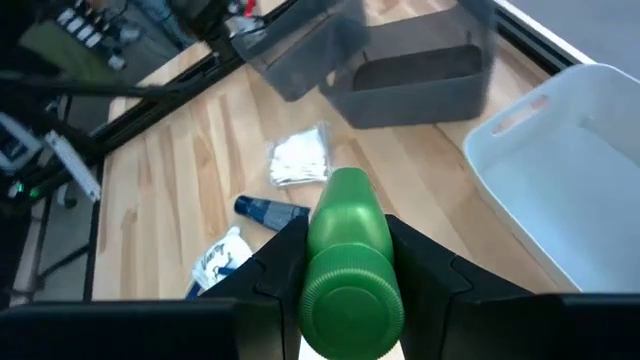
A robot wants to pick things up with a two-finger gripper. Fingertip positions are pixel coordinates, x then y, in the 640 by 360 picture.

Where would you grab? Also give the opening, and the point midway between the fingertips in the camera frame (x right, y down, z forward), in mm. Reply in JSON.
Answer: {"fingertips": [[253, 232], [273, 191]], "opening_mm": 62, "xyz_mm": [-75, 46, 448]}

